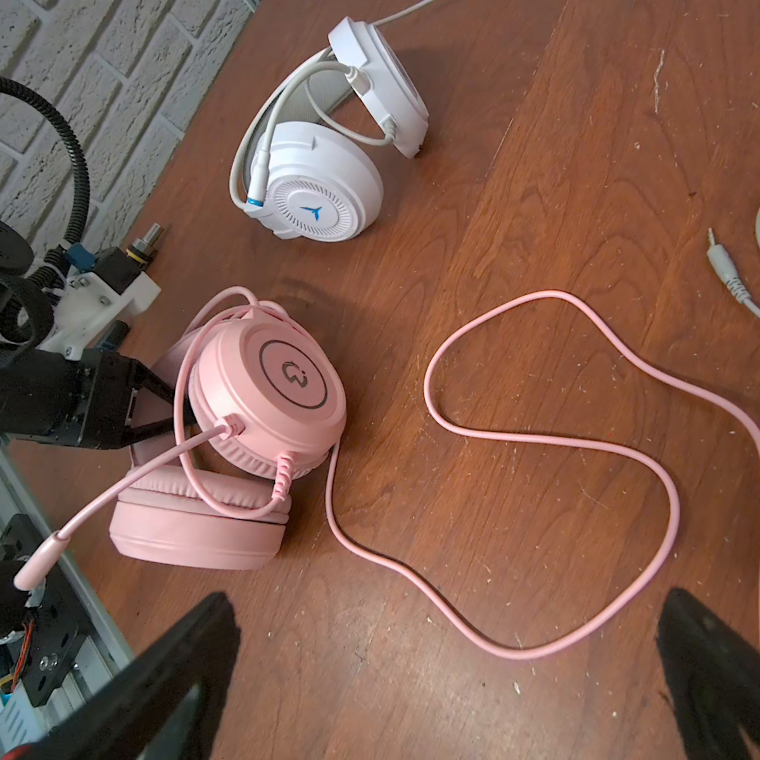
how far should the hand go to the side and up or down to be in front of the white headphones at (315,197)
1) right: 0.09 m and down: 0.05 m
2) left: 0.09 m and down: 0.05 m
3) right: 0.09 m and up: 0.05 m
4) left: 0.09 m and up: 0.05 m
Answer: 4
Tell me the sideways offset of the pink headphones at (268,388) relative to the end effector.
1) left: 0.10 m
2) right: 0.10 m
Answer: 1
Along the approach direction, how far is the white headphones at (315,197) past the fingertips?
1) 0.19 m
2) 0.28 m
Answer: 2
How far off is the pink headphones at (268,388) from whoever took this picture?
1) 0.54 m
2) 0.25 m
3) 0.80 m
4) 0.37 m
Answer: 2
